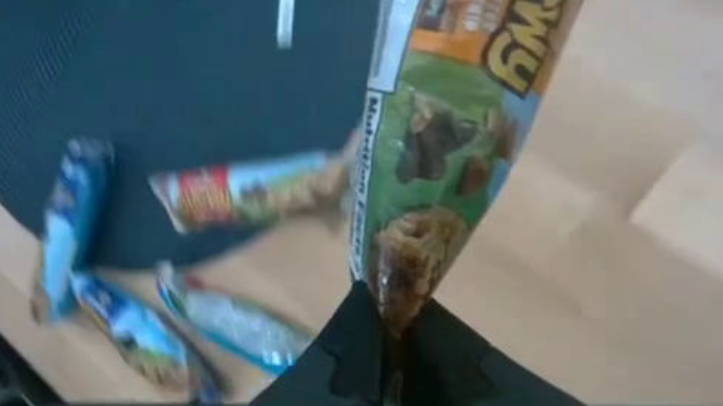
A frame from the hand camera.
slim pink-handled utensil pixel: Not in frame.
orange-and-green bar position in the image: x=464, y=125
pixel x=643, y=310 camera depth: 23 cm.
